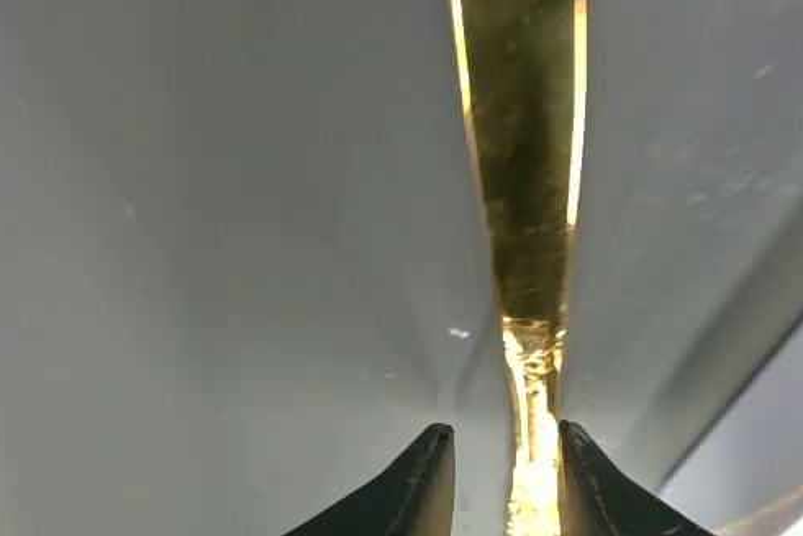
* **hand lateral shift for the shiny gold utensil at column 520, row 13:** right by 0.2 cm
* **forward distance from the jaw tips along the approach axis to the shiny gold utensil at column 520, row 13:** 2.0 cm
